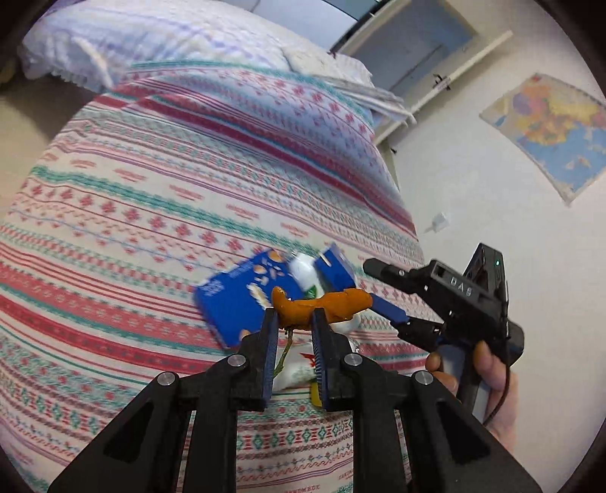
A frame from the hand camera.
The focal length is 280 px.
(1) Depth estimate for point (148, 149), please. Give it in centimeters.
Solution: Roughly 22.8 cm.
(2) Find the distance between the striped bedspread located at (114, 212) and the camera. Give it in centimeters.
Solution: It's about 18.0 cm away.
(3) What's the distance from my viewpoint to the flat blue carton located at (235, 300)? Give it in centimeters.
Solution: The camera is 19.6 cm from the flat blue carton located at (235, 300).
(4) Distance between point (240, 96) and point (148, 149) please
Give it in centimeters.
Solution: Somewhere around 14.5 cm.
